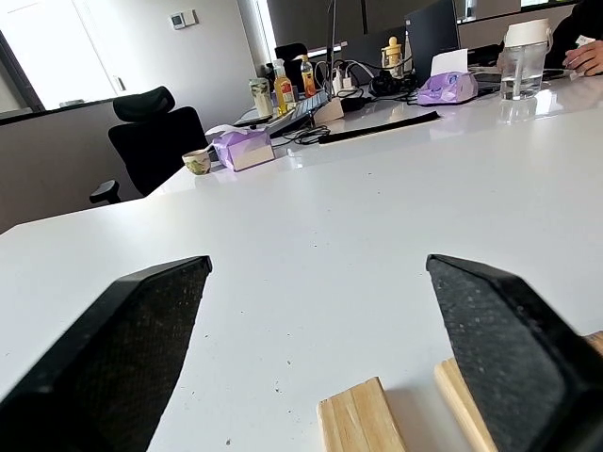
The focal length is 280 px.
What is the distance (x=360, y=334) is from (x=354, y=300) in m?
0.03

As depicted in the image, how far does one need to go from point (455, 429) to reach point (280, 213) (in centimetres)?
32.4

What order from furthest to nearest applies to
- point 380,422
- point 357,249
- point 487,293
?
point 357,249 > point 380,422 > point 487,293

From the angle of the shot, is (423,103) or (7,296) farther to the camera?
(423,103)

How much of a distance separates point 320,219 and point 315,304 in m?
0.15

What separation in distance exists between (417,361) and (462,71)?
789mm

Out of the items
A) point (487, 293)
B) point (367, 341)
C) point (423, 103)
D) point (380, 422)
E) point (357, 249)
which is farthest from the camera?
point (423, 103)

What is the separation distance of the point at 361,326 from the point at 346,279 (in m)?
0.06

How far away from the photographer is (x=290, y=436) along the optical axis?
0.501ft

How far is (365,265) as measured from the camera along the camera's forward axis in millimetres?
268

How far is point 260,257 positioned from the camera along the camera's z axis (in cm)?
31.5

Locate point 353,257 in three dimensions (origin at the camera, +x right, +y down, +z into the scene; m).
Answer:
(0.044, 0.013, 0.281)

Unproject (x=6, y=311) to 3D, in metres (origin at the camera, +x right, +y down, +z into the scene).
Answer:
(-0.346, 0.077, 0.321)

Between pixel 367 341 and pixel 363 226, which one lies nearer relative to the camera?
pixel 367 341

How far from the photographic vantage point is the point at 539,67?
0.59 meters

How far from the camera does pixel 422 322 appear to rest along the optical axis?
0.661 feet

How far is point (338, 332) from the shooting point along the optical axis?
20.7 centimetres

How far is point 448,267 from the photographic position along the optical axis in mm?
85

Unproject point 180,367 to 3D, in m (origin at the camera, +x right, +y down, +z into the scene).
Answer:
(-0.036, 0.034, 0.079)

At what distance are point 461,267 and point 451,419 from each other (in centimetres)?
10.9

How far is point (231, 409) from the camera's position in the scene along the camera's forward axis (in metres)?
0.17

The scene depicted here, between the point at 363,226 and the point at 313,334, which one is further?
the point at 363,226

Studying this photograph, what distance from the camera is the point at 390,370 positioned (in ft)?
0.57
